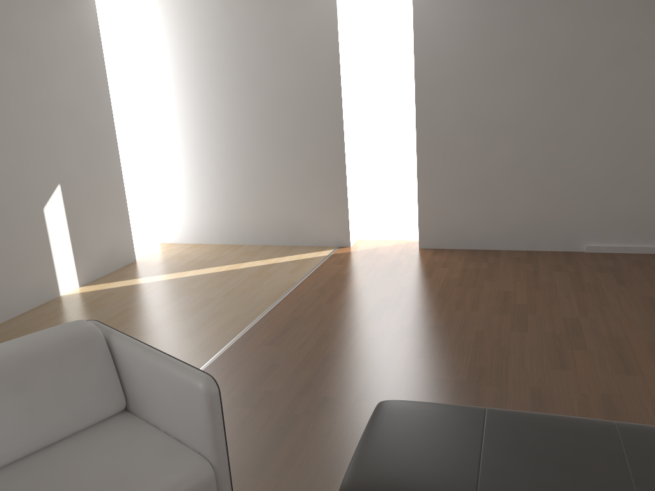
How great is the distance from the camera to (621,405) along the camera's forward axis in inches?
106

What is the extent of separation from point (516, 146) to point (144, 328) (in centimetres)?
349

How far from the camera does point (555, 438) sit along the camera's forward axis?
6.24ft

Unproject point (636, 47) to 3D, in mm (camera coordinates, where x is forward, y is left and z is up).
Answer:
(4584, -2499, 1600)

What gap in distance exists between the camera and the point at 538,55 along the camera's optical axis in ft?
15.8

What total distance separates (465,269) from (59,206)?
11.5 ft

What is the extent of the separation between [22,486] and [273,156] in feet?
14.4

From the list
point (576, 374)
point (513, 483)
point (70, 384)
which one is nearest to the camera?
point (513, 483)

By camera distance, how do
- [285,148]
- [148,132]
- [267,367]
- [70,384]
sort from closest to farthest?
[70,384] < [267,367] < [285,148] < [148,132]

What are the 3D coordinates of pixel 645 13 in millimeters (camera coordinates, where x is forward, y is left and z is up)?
(4506, -2523, 1847)

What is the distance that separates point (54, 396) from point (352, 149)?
4242 millimetres

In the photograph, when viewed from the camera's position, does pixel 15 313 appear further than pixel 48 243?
No

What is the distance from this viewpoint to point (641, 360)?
3.10 meters

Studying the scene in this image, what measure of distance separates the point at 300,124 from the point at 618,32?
2.88 meters

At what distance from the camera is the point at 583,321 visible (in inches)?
143

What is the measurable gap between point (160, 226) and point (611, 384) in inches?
197

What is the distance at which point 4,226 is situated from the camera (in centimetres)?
434

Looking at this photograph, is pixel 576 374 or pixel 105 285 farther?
pixel 105 285

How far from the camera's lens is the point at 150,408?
2105mm

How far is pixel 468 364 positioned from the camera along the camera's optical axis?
319 cm

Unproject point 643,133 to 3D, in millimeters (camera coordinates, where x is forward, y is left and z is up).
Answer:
(4730, -2638, 936)

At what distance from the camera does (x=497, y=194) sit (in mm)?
5227

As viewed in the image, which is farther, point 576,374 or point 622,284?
point 622,284
